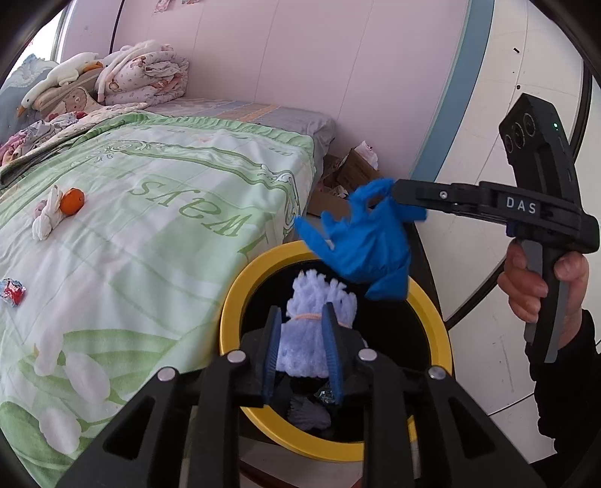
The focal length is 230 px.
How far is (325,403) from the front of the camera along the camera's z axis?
13.66 inches

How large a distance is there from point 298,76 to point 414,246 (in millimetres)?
1306

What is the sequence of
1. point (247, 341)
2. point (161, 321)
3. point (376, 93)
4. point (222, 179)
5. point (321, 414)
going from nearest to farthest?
1. point (247, 341)
2. point (161, 321)
3. point (321, 414)
4. point (222, 179)
5. point (376, 93)

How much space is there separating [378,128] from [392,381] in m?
1.615

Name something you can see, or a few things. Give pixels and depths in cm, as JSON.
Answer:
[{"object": "yellow-rimmed bin", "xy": [231, 300], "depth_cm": 21.5}, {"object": "blue glove", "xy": [366, 240], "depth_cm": 19.1}, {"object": "pale blue cloth", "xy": [311, 338], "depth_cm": 12.3}]

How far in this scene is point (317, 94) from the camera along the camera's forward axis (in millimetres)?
1254

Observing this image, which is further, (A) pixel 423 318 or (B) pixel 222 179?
(B) pixel 222 179

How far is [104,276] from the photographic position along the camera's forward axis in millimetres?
178

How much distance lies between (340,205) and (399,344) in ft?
3.724

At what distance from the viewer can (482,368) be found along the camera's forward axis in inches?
17.67

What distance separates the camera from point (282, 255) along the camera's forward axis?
28.4 cm

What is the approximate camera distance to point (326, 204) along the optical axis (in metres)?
1.369

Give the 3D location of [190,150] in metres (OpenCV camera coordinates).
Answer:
(-0.261, -0.249, 0.459)

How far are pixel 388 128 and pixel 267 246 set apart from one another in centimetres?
143.0

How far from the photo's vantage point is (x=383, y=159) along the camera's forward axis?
1.451 metres

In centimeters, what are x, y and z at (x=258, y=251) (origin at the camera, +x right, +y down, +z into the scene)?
(-5.4, -0.6, 29.6)

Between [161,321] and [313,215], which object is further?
[313,215]

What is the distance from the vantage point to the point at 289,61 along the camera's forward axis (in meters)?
1.119
